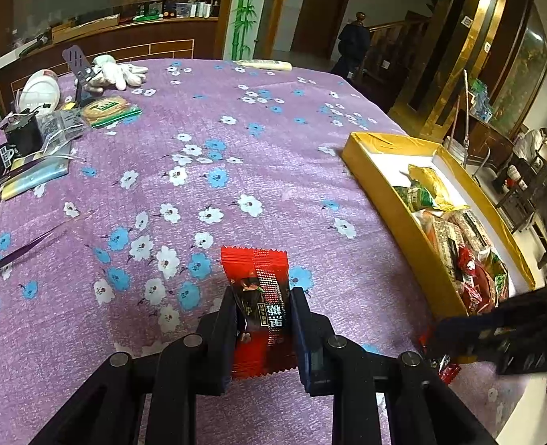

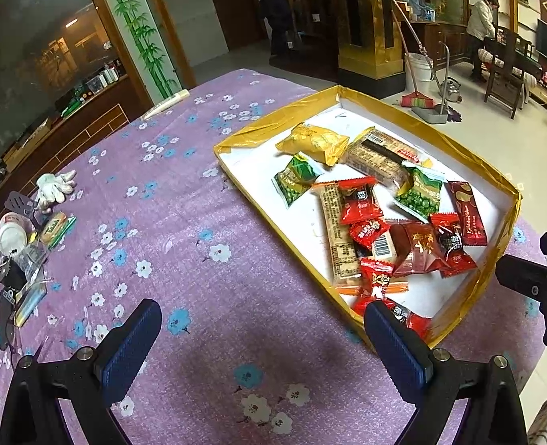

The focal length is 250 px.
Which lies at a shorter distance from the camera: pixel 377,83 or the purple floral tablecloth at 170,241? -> The nearer one is the purple floral tablecloth at 170,241.
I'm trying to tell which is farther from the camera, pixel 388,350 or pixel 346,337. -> Pixel 346,337.
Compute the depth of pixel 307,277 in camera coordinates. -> Estimated at 22.1 cm.
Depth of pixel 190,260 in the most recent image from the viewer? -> Somewhere near 25.6 cm.
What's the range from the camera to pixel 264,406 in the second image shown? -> It's roughly 15.5 cm from the lens.
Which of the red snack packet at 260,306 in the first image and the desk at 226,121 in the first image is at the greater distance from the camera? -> The desk, I'd say.
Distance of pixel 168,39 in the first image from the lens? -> Maybe 79.6 cm.
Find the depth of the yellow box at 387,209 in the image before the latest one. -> 26.0 cm from the camera.
